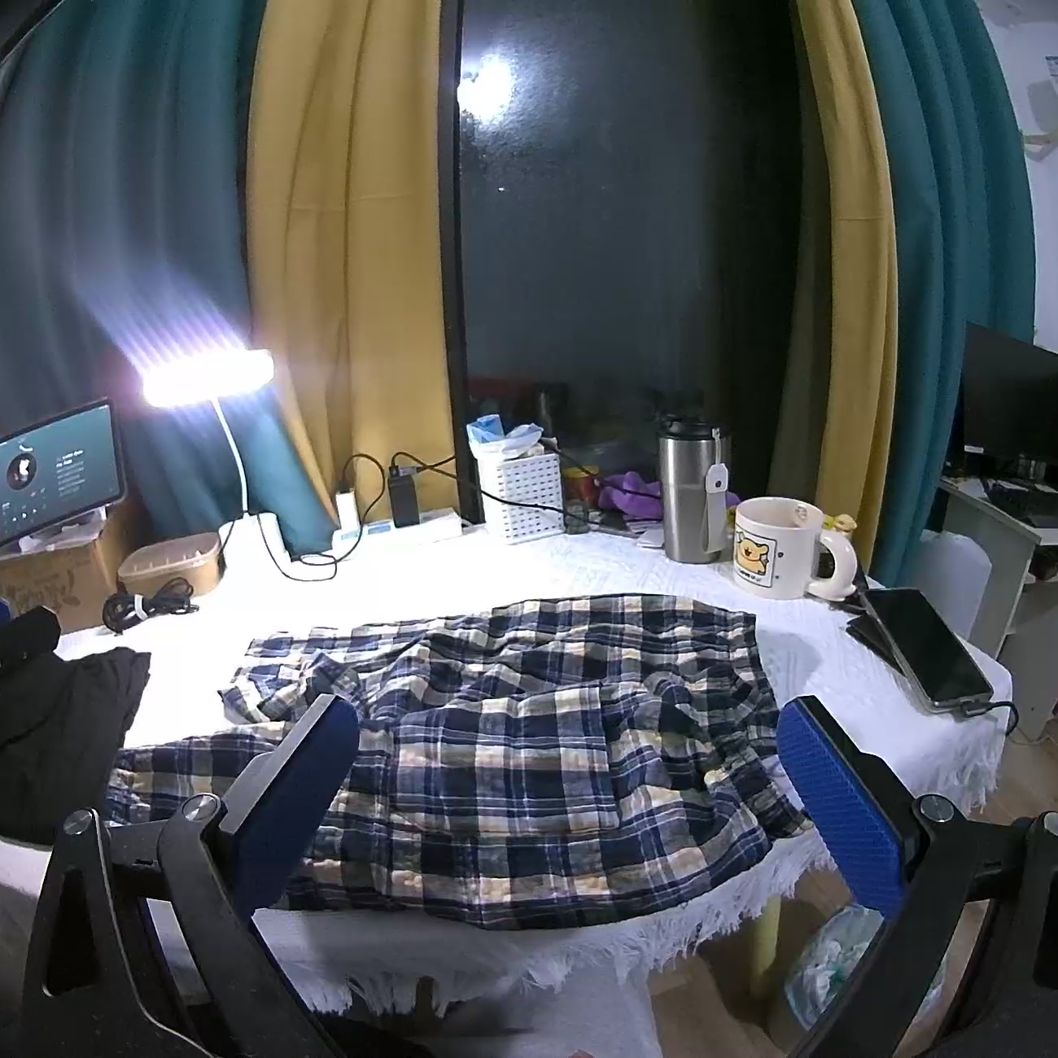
Input: Using the white basket at (520, 492) as the anchor, say whether the bear mug is right or left of it in the image.
Output: Right
Input: Looking at this image, is the steel tumbler placed to the right or the left of the white basket at (520, 492)?
Output: Right
Input: The steel tumbler doesn't move. Which way, right or left, does the plaid pants at (524, 732) need to travel in the image to reach it?
Output: Right
Input: Measured from the camera, is the phone closer or farther than the steel tumbler?
Output: Closer
Input: Does moving the white basket at (520, 492) to where the plaid pants at (524, 732) is mean moving it farther from the camera or closer to the camera?
Output: Closer
Input: The phone is the destination. Which way should the plaid pants at (524, 732) be pushed: left or right?
Output: Right
Input: Is the steel tumbler narrow enough for gripper fingers that max out at 4 centimeters? (yes/no)
Output: No
Input: To reach where the bear mug sits, must the plaid pants at (524, 732) move closer to the camera or farther from the camera?
Output: Farther
